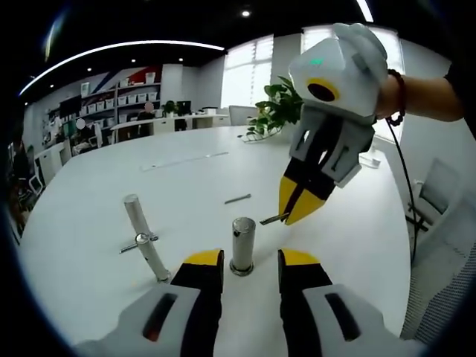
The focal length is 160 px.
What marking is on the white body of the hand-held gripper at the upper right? It has a yellow rounded shape with a dark oval in it, a bit like an eye.
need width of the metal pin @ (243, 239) 0.018m
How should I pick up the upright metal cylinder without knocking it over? Grip its sides gently and lift straight up.
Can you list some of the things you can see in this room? Table, metal cylinders, thin rods, grippers, potted plant, shelves, chairs, windows.
